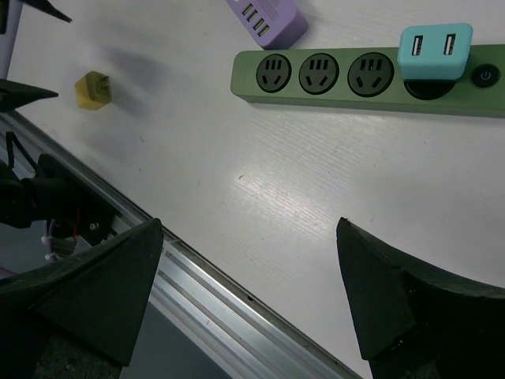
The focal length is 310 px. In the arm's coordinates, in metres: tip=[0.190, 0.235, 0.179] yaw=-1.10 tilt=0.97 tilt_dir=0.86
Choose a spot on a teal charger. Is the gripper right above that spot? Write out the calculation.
Teal charger: at (434, 51)
Spot straight below the gripper: (340, 206)
Error right in the image ~ 0.079 m
Error up in the image ~ 0.104 m
Image right, in the arm's axes = (cos(yaw), sin(yaw)) = (cos(-1.10), sin(-1.10)) = (0.454, -0.891)
Image up, in the arm's axes = (-sin(yaw), cos(yaw)) = (0.891, 0.454)
Move = error right * image right + error up * image up = 0.079 * (0.454, -0.891) + 0.104 * (0.891, 0.454) = (0.129, -0.023) m
Target = tip + move = (0.190, 0.235) + (0.129, -0.023) = (0.319, 0.212) m
Distance to move = sqrt(0.129**2 + (-0.023)**2) = 0.131 m
Lined up (within 0.02 m)? 0.131 >= 0.02, so no
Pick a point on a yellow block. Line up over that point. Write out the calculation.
Yellow block: at (91, 87)
Spot straight below the gripper: (340, 206)
Error right in the image ~ -0.338 m
Error up in the image ~ 0.156 m
Image right, in the arm's axes = (cos(yaw), sin(yaw)) = (cos(-1.10), sin(-1.10)) = (0.454, -0.891)
Image up, in the arm's axes = (-sin(yaw), cos(yaw)) = (0.891, 0.454)
Move = error right * image right + error up * image up = -0.338 * (0.454, -0.891) + 0.156 * (0.891, 0.454) = (-0.014, 0.372) m
Target = tip + move = (0.190, 0.235) + (-0.014, 0.372) = (0.176, 0.607) m
Distance to move = sqrt((-0.014)**2 + 0.372**2) = 0.372 m
Lined up before the move (within 0.02 m)? 0.372 >= 0.02, so no
